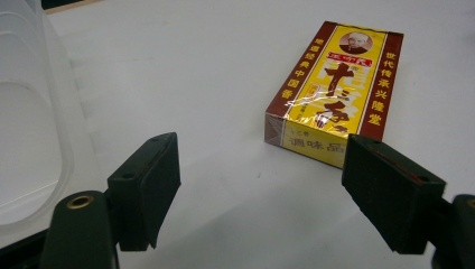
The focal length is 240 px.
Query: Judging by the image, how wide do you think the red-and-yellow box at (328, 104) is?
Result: Around 0.056 m across.
